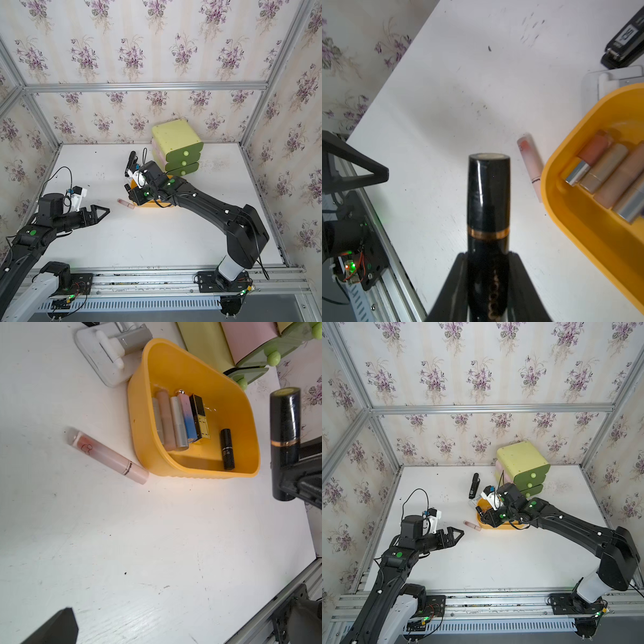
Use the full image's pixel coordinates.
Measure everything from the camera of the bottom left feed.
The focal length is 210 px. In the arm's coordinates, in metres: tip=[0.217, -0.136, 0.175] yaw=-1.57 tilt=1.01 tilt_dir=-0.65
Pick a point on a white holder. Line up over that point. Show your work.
White holder: at (107, 355)
Going straight down, the gripper lands at: (74, 588)
Error right in the image: about -0.003 m
Error up in the image: about 0.254 m
Image right, in the arm's axes = (cos(yaw), sin(yaw)) = (cos(-1.57), sin(-1.57)) = (0.001, -1.000)
Image up, in the arm's axes = (-sin(yaw), cos(yaw)) = (1.000, 0.001)
Move = error right * image right + error up * image up = -0.003 * (0.001, -1.000) + 0.254 * (1.000, 0.001) = (0.254, 0.003) m
Goal = tip + move = (0.217, -0.136) + (0.254, 0.003) = (0.471, -0.133) m
Distance to move = sqrt(0.254^2 + 0.003^2) = 0.254 m
Lined up already (within 0.02 m)? 0.254 >= 0.02, so no
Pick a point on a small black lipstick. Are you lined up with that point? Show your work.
Small black lipstick: at (227, 448)
Going straight down, the gripper lands at: (74, 588)
Error right in the image: about 0.233 m
Error up in the image: about 0.221 m
Image right, in the arm's axes = (cos(yaw), sin(yaw)) = (cos(-1.57), sin(-1.57)) = (0.001, -1.000)
Image up, in the arm's axes = (-sin(yaw), cos(yaw)) = (1.000, 0.001)
Move = error right * image right + error up * image up = 0.233 * (0.001, -1.000) + 0.221 * (1.000, 0.001) = (0.221, -0.233) m
Goal = tip + move = (0.217, -0.136) + (0.221, -0.233) = (0.438, -0.369) m
Distance to move = sqrt(0.221^2 + (-0.233)^2) = 0.321 m
Lined up (within 0.02 m)? 0.321 >= 0.02, so no
